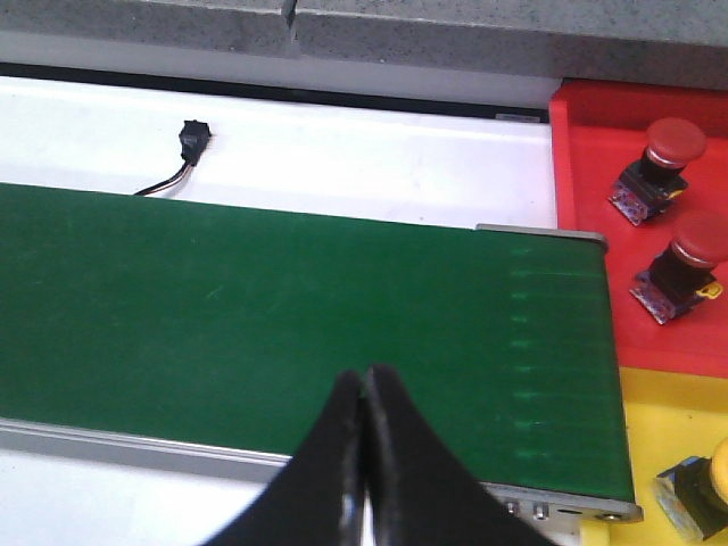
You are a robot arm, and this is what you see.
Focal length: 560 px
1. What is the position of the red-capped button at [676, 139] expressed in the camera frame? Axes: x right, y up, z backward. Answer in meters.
0.204, 0.078, -0.366
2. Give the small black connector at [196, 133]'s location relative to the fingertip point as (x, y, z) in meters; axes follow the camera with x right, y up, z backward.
-0.141, 0.138, -0.355
